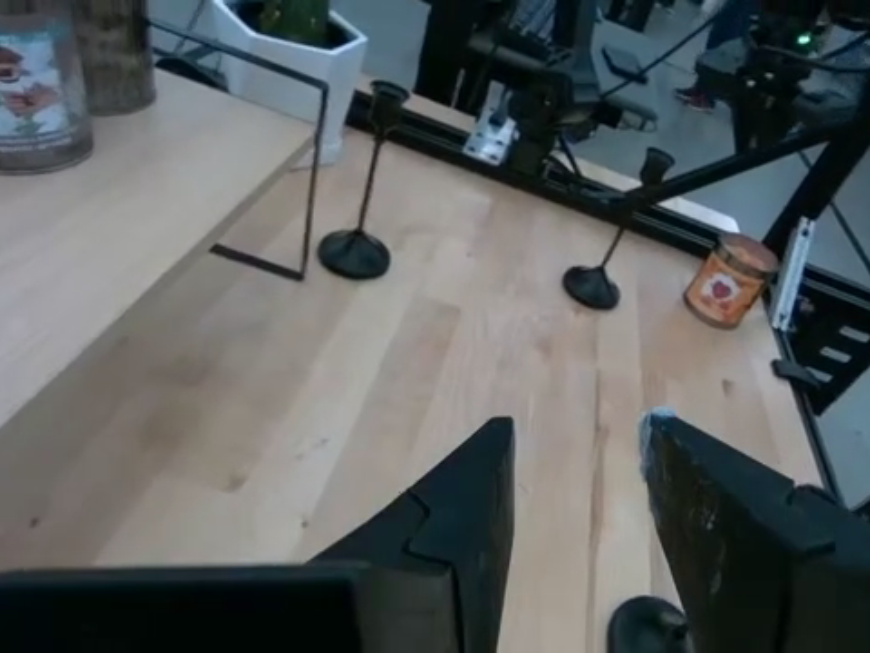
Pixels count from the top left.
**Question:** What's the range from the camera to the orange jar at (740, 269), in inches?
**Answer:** around 26.0 inches

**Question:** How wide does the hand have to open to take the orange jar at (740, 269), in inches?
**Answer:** around 2.9 inches

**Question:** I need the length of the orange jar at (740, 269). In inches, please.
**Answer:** around 4.3 inches

